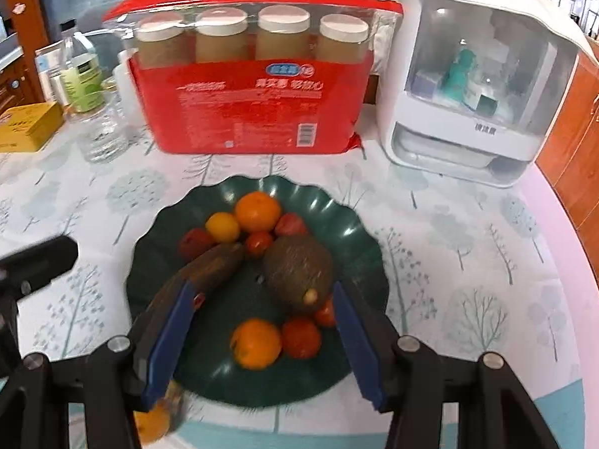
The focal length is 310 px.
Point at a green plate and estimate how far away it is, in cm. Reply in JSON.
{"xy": [206, 371], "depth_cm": 22.0}
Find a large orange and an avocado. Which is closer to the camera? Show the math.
Large orange: at (256, 210), depth ≈ 30.1 cm
Avocado: at (298, 267), depth ≈ 22.8 cm
Depths: 22.8 < 30.1
Closer to the camera: avocado
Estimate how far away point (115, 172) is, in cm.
39.9
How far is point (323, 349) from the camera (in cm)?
23.1
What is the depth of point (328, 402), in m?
0.210
